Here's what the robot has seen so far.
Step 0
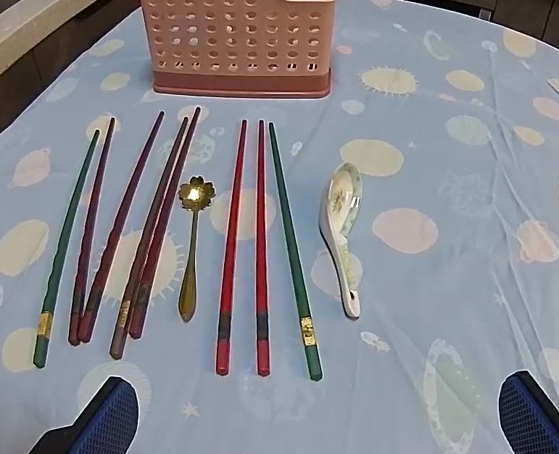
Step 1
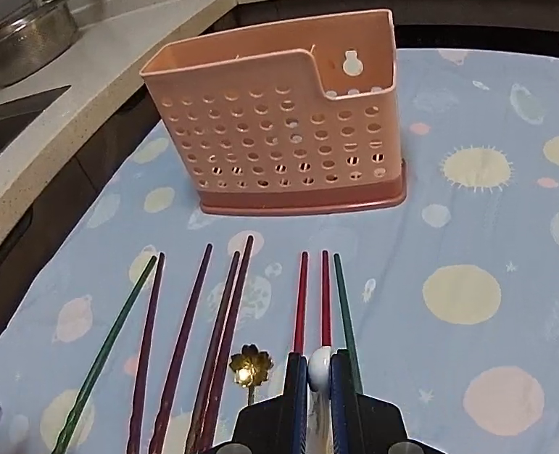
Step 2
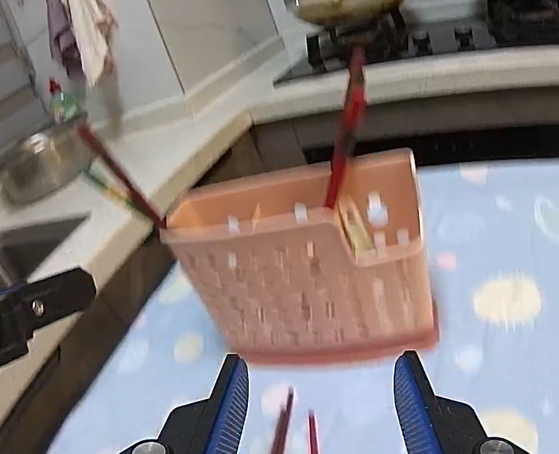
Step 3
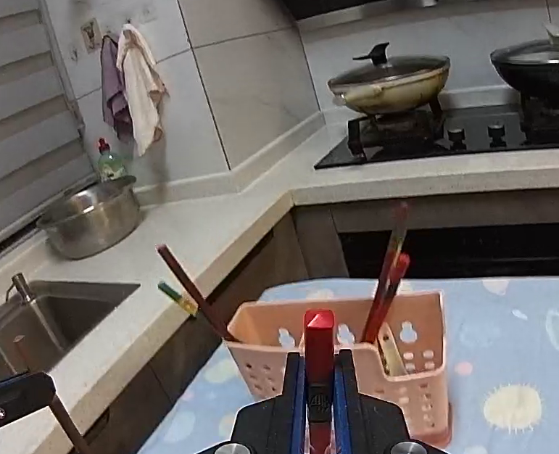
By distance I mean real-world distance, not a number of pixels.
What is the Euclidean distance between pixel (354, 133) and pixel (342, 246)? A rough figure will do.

Somewhere around 305 mm.

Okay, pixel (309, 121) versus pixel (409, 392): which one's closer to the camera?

I'd say pixel (409, 392).

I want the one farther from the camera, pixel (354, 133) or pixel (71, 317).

Pixel (354, 133) is more distant.

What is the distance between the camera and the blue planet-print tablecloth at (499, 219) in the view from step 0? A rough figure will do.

329 mm or so.

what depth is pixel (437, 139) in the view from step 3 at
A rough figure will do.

Around 1000 mm.

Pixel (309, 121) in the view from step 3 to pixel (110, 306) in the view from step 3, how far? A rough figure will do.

roughly 894 mm

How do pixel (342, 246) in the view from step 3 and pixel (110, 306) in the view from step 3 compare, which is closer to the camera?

pixel (110, 306) in the view from step 3

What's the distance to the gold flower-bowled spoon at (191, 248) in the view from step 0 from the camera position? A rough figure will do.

I'd estimate 316 mm.

